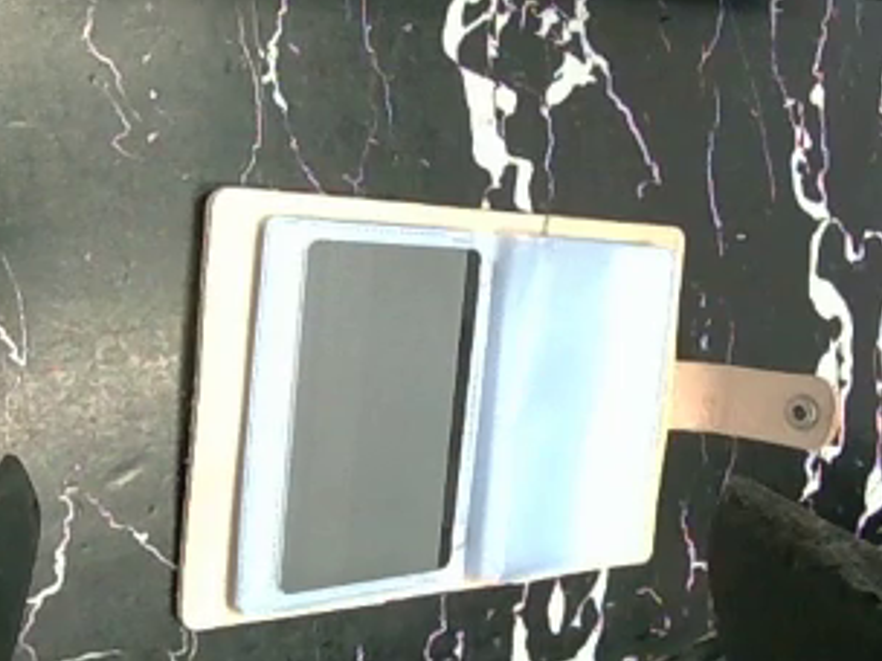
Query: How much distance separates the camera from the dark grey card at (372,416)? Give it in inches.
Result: ~11.1 in
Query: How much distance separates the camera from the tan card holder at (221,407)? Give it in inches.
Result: ~10.3 in
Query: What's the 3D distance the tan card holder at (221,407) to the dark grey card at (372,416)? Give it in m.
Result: ~0.040 m
